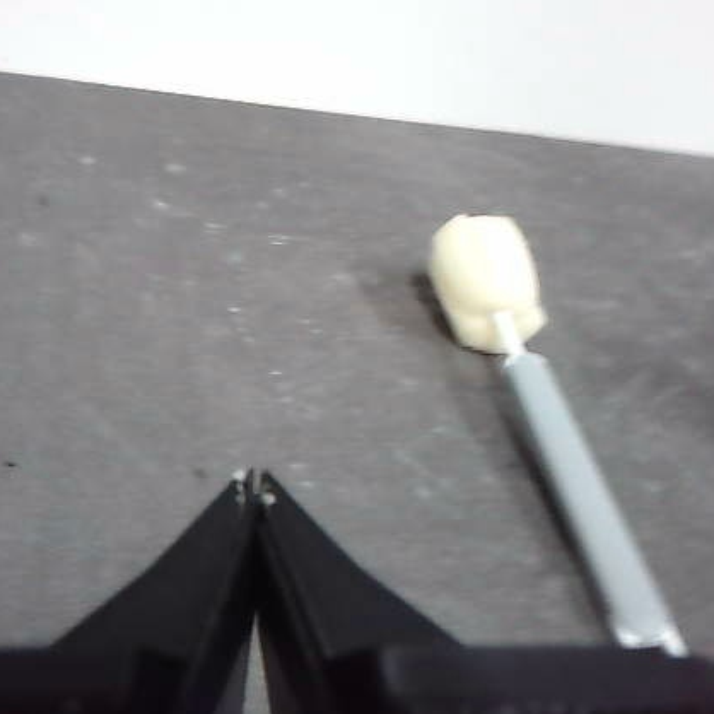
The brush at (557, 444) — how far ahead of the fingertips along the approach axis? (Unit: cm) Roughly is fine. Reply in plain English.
The approach depth from the fingertips to the brush at (557, 444) is about 18 centimetres.

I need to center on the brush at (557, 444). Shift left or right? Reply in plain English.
For alignment with the brush at (557, 444), the direction of travel is right.

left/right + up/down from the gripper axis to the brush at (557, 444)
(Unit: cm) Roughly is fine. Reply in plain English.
To center the brush at (557, 444) on the tool axis, the gripper moves 13 centimetres to the right and 9 centimetres down.

